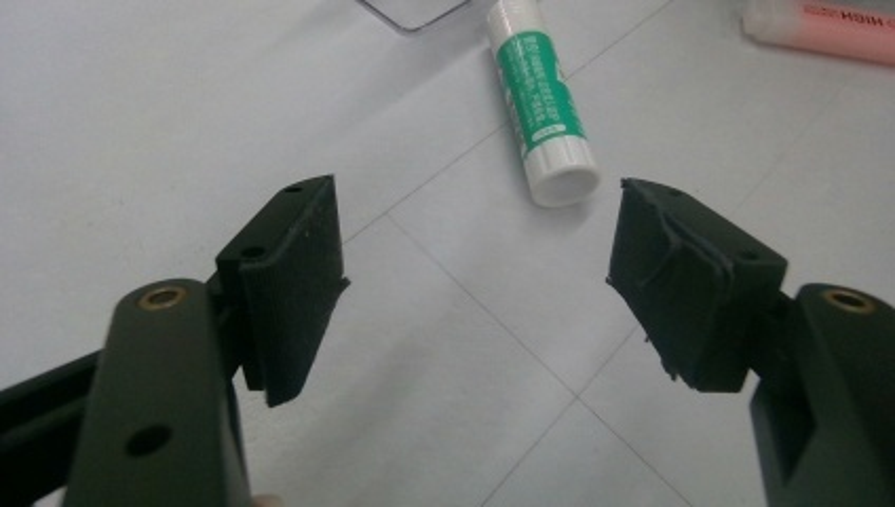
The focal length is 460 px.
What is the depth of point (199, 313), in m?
0.071
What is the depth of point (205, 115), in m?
0.192
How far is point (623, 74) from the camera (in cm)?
21.4
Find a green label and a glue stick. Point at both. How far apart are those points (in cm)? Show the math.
Green label: at (535, 89), depth: about 17.4 cm
Glue stick: at (558, 159), depth: about 15.9 cm
Offset across the image: about 3.0 cm
Depth offset = 17.4 - 15.9 = 1.5 cm
Straight-line distance = sqrt(offset across the image^2 + depth offset^2) = sqrt(3.0^2 + 1.5^2) = 3.4 cm
